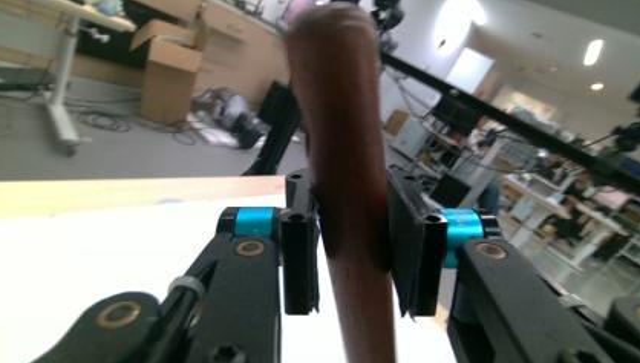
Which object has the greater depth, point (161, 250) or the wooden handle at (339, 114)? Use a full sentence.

Seen from the camera, of point (161, 250) and the wooden handle at (339, 114) the further one is point (161, 250).

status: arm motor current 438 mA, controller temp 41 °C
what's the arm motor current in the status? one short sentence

the arm motor current is 438 mA.

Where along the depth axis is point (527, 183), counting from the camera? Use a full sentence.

The distance from the camera to point (527, 183) is 9.9 ft.

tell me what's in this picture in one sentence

a black robot gripper with blue parts holds a brown, rod-like wooden object over a white surface, with a cluttered lab or office full of desks, boxes and cables behind it.

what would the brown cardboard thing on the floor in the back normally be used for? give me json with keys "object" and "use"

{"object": "cardboard box", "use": "storing or shipping things"}

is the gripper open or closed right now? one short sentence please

it's closed around something, with the fingers pressed against both sides of it.

